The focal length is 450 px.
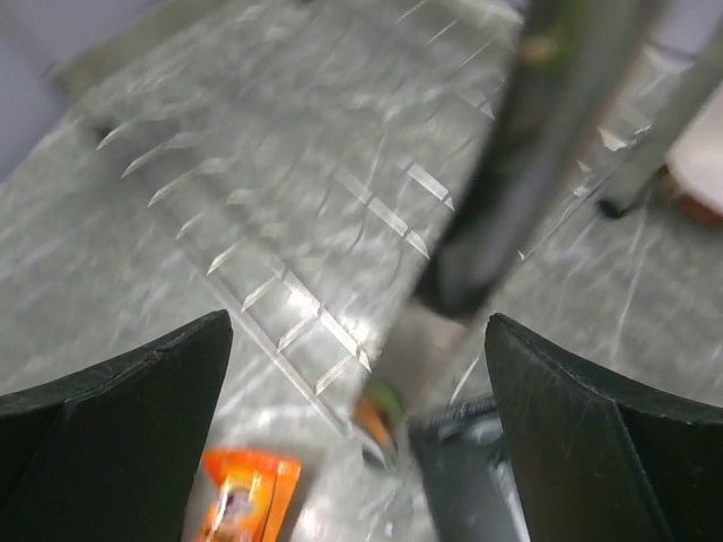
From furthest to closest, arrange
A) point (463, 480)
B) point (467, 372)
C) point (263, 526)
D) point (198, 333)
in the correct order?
point (467, 372), point (263, 526), point (463, 480), point (198, 333)

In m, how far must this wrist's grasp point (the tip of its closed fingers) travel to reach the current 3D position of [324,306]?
0.22

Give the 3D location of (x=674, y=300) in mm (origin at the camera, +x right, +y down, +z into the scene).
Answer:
(228, 24, 329)

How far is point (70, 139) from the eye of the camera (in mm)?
471

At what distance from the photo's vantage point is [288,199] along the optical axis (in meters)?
0.41

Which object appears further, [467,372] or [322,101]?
[322,101]

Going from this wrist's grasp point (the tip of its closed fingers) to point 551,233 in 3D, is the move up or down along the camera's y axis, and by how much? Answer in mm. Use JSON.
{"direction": "up", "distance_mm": 47}

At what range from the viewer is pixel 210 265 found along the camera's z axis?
397mm

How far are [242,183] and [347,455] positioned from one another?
0.26 metres

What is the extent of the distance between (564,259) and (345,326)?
18.3 centimetres

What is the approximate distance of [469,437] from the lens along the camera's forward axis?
270 mm

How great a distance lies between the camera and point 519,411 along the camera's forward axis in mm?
115

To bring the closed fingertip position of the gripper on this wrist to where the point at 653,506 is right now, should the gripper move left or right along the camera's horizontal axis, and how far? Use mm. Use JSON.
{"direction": "right", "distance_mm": 45}

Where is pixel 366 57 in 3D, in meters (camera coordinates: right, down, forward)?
(-0.004, -0.214, 0.447)

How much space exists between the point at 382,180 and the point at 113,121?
30.5 centimetres

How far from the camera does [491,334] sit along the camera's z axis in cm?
14.0

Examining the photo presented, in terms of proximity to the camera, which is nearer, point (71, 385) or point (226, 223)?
point (71, 385)

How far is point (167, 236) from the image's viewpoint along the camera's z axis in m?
0.41

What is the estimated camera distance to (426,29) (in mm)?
447

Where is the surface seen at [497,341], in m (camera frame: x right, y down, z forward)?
(0.038, 0.022, 0.134)

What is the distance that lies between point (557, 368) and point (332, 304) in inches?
11.15

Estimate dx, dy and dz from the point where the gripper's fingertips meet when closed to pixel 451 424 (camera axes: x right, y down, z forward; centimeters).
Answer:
(5.5, 7.8, 12.5)

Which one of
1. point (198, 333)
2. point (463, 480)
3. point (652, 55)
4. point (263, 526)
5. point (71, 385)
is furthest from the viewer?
point (652, 55)

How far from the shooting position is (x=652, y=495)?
61 mm

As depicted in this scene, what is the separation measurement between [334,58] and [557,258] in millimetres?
296

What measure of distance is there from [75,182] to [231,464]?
340mm

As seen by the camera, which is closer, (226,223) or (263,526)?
(263,526)
